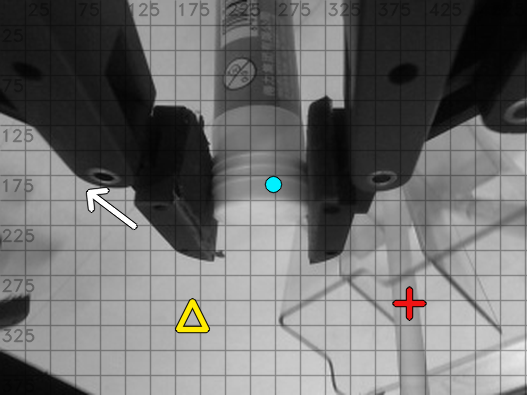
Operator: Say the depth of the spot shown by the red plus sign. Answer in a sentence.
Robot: The distance from the camera to the spot shown by the red plus sign is 17.3 centimetres.
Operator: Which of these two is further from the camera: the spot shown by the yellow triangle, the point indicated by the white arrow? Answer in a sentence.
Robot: Of the spot shown by the yellow triangle and the point indicated by the white arrow, the more remote from the camera is the spot shown by the yellow triangle.
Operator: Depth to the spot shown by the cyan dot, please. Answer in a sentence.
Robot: From the lens, the spot shown by the cyan dot is about 9.3 centimetres away.
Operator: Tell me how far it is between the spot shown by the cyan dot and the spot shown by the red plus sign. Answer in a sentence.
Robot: The segment joining the spot shown by the cyan dot and the spot shown by the red plus sign has a length of 12.0 centimetres.
